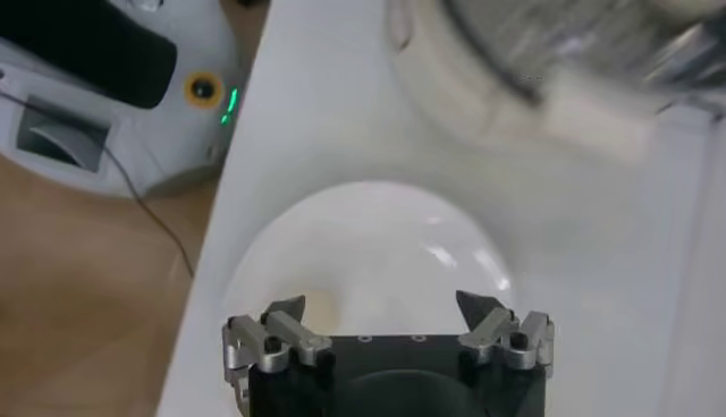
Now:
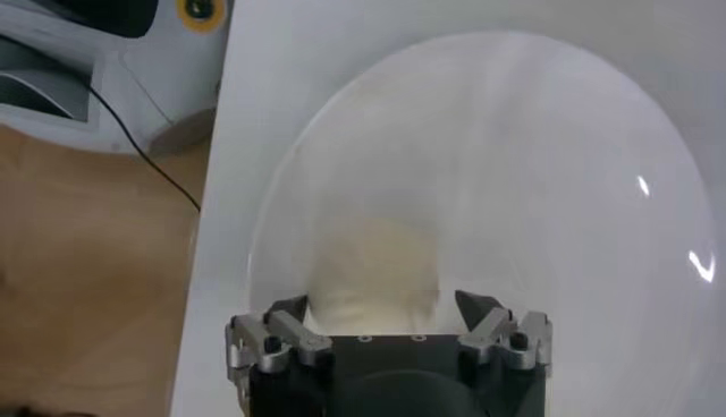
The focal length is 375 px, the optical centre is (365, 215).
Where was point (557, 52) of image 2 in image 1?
[418, 192]
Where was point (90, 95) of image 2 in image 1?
[103, 153]
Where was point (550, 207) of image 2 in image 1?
[417, 281]
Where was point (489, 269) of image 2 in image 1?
[377, 318]
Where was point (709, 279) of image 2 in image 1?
hidden
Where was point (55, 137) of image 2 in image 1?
[67, 182]
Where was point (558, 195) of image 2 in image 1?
[423, 274]
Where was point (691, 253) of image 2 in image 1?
hidden
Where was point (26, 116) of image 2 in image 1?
[46, 164]
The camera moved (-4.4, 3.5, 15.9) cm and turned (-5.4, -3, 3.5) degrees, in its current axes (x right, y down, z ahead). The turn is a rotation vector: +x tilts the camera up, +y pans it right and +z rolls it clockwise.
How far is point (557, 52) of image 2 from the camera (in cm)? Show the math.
In image 1: (418, 192)
Lens distortion: small
Without the rotation = (418, 192) rotated by (5.4, 3, -3.5) degrees = (436, 152)
Parallax in x = 436 − 557 = -121 px
Pixels from centre = 436 − 365 = 71 px
Depth = (focal length × move right − pixels from centre × move ahead) ÷ parallax = (375 × (-4.4) − 71 × 15.9) ÷ (-121) = (-1650 − 1128.9) ÷ (-121) = -2778.9 ÷ (-121) = 23.0 cm
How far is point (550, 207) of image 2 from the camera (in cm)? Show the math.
In image 1: (417, 281)
Lens distortion: small
Without the rotation = (417, 281) rotated by (5.4, 3, -3.5) degrees = (439, 242)
Parallax in x = 439 − 550 = -111 px
Pixels from centre = 439 − 365 = 74 px
Depth = (focal length × move right − pixels from centre × move ahead) ÷ parallax = (375 × (-4.4) − 74 × 15.9) ÷ (-111) = (-1650 − 1176.6) ÷ (-111) = -2826.6 ÷ (-111) = 25.5 cm
